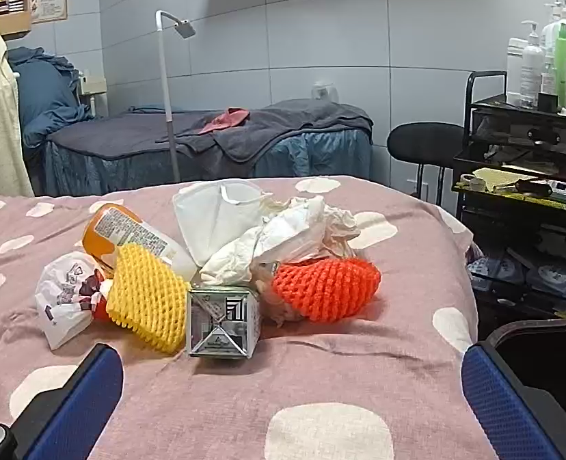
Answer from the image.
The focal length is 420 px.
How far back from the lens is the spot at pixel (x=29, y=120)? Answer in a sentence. It's about 2.04 metres away.
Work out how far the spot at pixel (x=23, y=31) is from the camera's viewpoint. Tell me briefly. About 1.61 metres from the camera.
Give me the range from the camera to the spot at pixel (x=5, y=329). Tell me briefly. 0.35 metres or so.
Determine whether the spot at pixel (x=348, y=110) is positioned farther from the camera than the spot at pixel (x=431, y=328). Yes.
